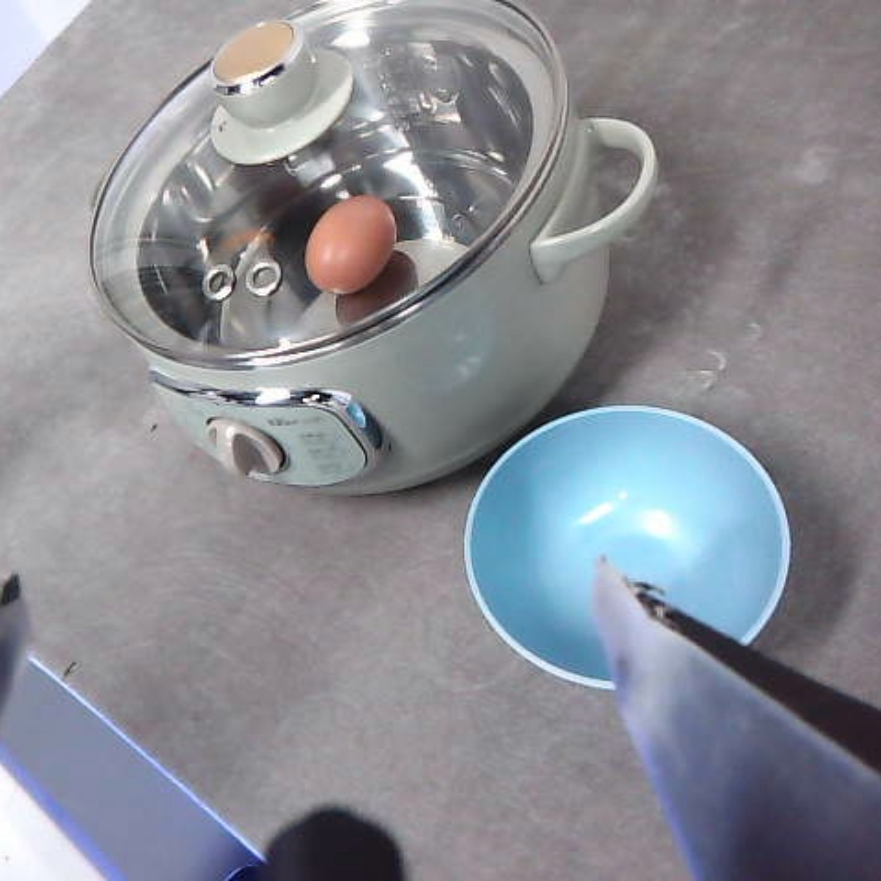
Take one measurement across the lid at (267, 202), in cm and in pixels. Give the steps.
True span ≈ 23.3 cm
Opposite edges: (98, 287), (556, 58)
Span in pixels = sqrt((556 - 98)^2 + (287 - 58)^2) = 512 px
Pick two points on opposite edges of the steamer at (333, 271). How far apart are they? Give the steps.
True span ≈ 23.5 cm
Opposite edges: (177, 421), (561, 55)
Span in pixels = sqrt((561 - 177)^2 + (421 - 55)^2) = 530 px
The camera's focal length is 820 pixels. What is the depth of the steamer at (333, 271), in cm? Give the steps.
Depth = focal length * true span / span in pixels = 820 * 23.5 / 530 = 36.4 cm
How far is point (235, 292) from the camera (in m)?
0.470
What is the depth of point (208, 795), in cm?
39.2
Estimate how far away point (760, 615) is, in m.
0.290
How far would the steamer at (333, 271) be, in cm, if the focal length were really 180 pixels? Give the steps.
Depth = focal length * true span / span in pixels = 180 * 23.5 / 530 = 8.0 cm
